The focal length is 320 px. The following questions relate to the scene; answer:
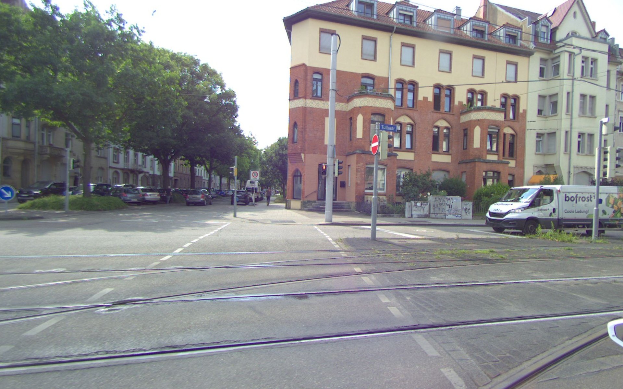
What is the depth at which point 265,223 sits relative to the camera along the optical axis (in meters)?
14.2

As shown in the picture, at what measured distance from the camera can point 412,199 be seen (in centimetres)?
2000

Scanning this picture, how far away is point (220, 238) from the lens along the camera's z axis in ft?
30.1

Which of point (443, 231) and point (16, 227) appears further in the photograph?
point (443, 231)

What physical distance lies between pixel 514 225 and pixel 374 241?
328 inches

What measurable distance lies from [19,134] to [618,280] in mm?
43267

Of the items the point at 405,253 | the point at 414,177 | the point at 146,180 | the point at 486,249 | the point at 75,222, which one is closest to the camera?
the point at 405,253

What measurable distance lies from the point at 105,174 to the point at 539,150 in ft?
182

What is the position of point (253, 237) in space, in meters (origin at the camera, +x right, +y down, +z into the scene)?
(-1.80, 1.16, 9.47)

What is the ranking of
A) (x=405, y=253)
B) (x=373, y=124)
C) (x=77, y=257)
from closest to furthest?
(x=77, y=257) < (x=405, y=253) < (x=373, y=124)

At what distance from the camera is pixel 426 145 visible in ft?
89.9

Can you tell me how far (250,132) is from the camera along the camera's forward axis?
6104 centimetres

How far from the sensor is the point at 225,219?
51.8ft

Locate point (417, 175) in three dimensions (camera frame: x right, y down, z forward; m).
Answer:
(7.97, -1.58, 24.63)

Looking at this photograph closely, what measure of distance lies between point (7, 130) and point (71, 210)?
21.2 m

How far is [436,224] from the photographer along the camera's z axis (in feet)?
56.1

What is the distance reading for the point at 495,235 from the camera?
11.5m

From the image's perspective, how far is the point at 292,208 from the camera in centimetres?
2459

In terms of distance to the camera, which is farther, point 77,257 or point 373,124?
point 373,124

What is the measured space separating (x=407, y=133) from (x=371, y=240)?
20195 mm

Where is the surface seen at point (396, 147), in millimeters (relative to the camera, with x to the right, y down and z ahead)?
(6864, -4001, 26702)

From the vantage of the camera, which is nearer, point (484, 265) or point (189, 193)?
point (484, 265)

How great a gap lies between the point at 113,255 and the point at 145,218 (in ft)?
26.8
